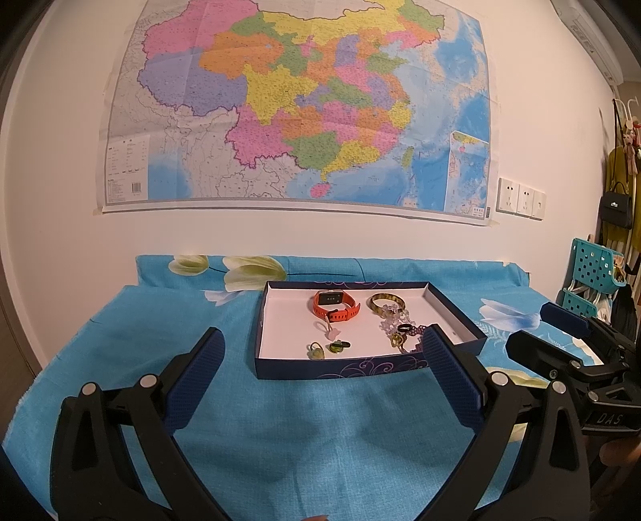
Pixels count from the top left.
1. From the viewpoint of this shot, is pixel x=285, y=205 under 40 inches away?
Yes.
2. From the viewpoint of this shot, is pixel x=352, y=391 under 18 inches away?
Yes.
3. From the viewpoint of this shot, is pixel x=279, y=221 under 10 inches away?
No.
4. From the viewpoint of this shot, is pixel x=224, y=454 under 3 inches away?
No.
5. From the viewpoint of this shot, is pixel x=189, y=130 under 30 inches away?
Yes.
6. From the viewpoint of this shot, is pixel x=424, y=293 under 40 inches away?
Yes.
